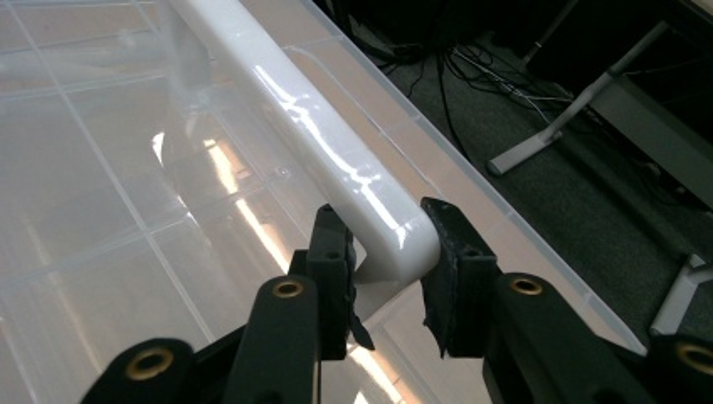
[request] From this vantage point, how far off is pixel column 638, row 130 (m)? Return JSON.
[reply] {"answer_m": 1.323}
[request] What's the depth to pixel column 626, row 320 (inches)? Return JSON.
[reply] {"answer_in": 48.4}
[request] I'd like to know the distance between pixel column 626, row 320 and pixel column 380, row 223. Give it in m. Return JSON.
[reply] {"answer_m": 1.515}
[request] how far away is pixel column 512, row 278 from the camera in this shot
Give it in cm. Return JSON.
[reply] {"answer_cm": 7.4}
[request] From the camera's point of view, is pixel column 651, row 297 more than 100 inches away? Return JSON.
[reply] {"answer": false}
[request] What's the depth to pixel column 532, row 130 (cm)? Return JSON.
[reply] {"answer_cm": 161.8}
